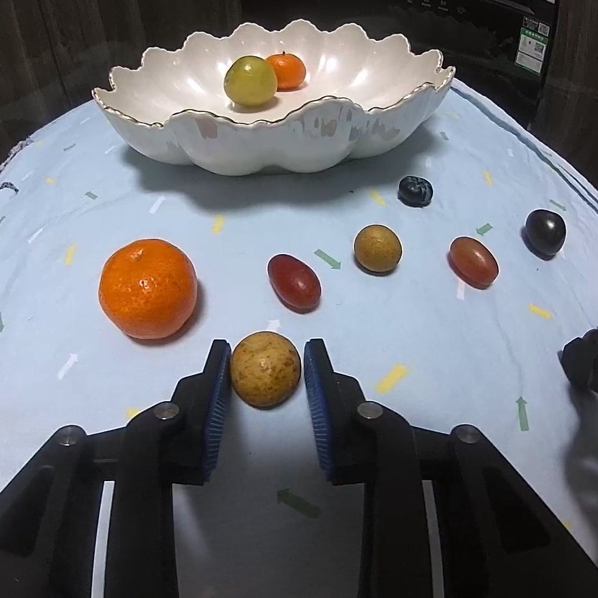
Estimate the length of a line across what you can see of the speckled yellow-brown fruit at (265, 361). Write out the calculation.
Actual size ~ 2.7 cm
Opposite edges: (265, 331), (265, 407)
Size in pixels = 407 - 331 = 76 px
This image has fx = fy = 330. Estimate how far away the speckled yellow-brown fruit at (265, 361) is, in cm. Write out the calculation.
Distance from the camera = focal length * actual size / size in pixels = 330 * 2.7 / 76 = 11.7 cm
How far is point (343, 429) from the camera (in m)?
0.075
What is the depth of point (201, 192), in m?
0.207
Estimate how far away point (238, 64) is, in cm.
24.7
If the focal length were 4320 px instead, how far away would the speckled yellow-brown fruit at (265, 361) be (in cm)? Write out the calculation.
Distance from the camera = focal length * actual size / size in pixels = 4320 * 2.7 / 76 = 153.5 cm
